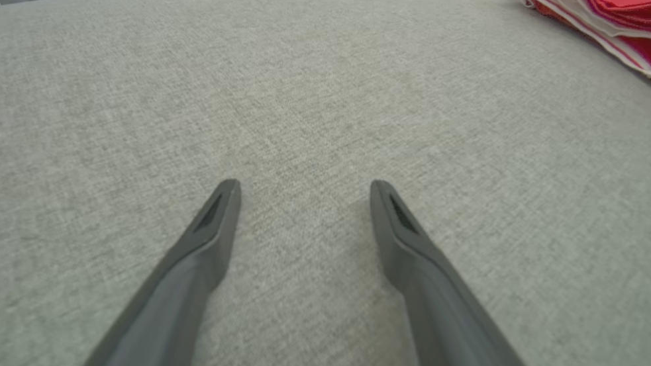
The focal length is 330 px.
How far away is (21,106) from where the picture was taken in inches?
4.24

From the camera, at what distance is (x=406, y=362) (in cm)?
7.9

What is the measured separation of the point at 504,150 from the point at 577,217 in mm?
36

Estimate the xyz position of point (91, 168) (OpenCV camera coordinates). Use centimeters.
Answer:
(-7.5, -0.5, 9.6)

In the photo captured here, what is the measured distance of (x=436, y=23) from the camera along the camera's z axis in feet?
0.76

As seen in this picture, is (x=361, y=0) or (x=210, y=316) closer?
(x=210, y=316)

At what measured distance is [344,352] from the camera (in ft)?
0.26

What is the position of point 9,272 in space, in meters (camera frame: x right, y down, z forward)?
(-0.080, 0.023, 0.073)

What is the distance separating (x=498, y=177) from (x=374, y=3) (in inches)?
7.01

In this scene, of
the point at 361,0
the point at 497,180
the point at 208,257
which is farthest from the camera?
the point at 361,0

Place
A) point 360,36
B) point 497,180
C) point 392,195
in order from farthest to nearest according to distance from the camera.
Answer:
point 360,36 > point 497,180 > point 392,195

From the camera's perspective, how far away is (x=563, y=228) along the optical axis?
4.68 inches

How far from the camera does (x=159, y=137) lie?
0.360ft

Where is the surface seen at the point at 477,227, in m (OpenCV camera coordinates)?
(0.050, 0.014, 0.110)

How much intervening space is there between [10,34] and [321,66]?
0.16 m

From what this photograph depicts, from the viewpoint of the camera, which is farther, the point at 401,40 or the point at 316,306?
the point at 401,40

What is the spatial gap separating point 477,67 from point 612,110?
0.08 m

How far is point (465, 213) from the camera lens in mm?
113

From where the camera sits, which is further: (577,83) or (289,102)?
(577,83)

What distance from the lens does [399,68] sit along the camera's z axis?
17.2cm

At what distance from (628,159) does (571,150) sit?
3.3cm

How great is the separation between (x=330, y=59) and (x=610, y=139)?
147 millimetres

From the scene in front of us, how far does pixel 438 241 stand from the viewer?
0.339 feet
